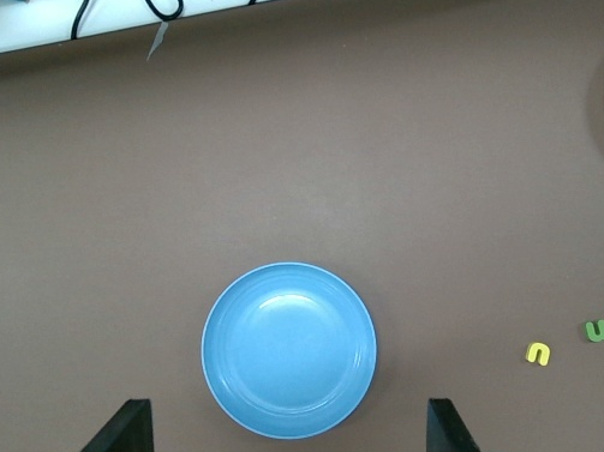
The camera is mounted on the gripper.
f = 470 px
<question>Find the distance between the point at [452, 446] and the bare blue plate at [288, 348]. Round it. Spell it out.</question>
<answer>forty-three centimetres</answer>
<question>The point at [195, 407] is how far from the point at [588, 302]? Round it. Spell it out.</question>
<answer>forty-eight centimetres</answer>
<question>In this picture, how far from the camera is the bare blue plate at [288, 348]? Round it. Spell it out.</question>
<answer>fifty-four centimetres</answer>
<question>Quick one: how much further out is the point at [443, 66] than the point at [452, 446]? Round it. Spell it out.</question>
<answer>forty-five centimetres</answer>
<question>What distance is the point at [195, 407] from the camera at? Round it. Spell it out.</question>
<answer>fifty-four centimetres</answer>
<question>Is the gap between the camera and the point at [48, 78] smaller than 90 centimetres? True or false?</question>
<answer>true</answer>
<question>Could you estimate how far the point at [588, 302] is from the camera? Round it. Spell it out.</question>
<answer>fifty-three centimetres</answer>
